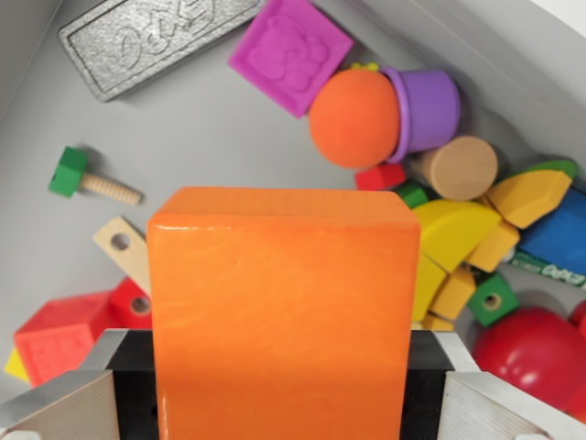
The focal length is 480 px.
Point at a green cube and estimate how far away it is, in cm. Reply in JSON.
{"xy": [493, 300], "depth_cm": 34.4}
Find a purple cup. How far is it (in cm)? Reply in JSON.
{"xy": [428, 95], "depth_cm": 26.5}
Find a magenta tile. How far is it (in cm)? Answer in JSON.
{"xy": [291, 48], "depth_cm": 27.7}
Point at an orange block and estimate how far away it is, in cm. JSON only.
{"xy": [284, 286], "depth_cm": 7.8}
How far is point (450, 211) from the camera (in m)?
0.29
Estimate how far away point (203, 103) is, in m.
0.34
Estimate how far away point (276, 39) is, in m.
0.28
